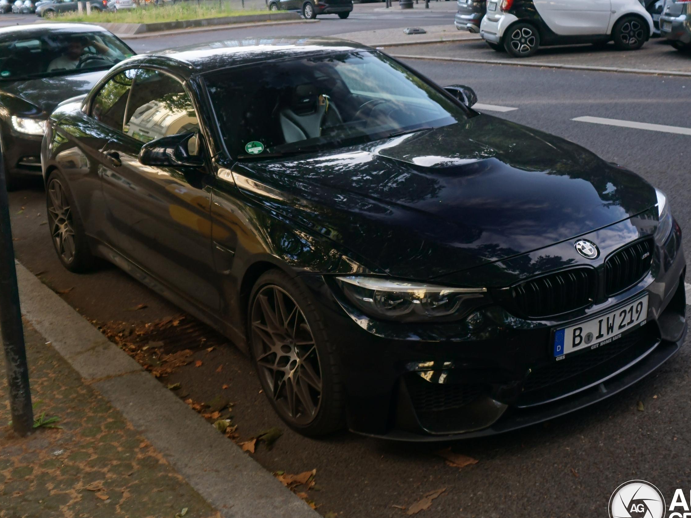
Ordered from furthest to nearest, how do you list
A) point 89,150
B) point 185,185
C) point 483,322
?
point 89,150 → point 185,185 → point 483,322

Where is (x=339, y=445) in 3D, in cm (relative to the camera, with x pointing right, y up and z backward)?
(-2, -77, -364)

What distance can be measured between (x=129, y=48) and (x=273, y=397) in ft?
24.4

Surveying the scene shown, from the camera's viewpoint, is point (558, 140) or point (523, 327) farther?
point (558, 140)

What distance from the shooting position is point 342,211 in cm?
352

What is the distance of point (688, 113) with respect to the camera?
10144mm

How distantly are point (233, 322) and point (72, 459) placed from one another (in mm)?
914

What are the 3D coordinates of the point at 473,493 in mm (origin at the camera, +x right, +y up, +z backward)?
(464, -849, -3183)

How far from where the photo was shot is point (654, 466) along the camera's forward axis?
127 inches

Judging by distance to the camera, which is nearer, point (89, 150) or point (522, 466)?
point (522, 466)

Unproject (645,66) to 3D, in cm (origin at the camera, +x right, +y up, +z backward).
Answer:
(494, 317, -1433)

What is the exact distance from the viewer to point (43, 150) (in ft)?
20.8

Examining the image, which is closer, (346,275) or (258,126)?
(346,275)

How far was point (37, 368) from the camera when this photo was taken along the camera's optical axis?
14.7 ft

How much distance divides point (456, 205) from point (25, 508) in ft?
6.46

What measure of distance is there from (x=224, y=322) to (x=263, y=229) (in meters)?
0.67

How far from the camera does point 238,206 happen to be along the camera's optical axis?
3873 mm

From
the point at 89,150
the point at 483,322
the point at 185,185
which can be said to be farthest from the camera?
the point at 89,150

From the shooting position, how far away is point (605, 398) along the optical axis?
3.37 metres

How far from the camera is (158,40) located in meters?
30.0

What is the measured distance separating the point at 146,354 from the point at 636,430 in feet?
8.51

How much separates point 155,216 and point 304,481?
1.83m

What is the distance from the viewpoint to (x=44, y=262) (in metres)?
6.58
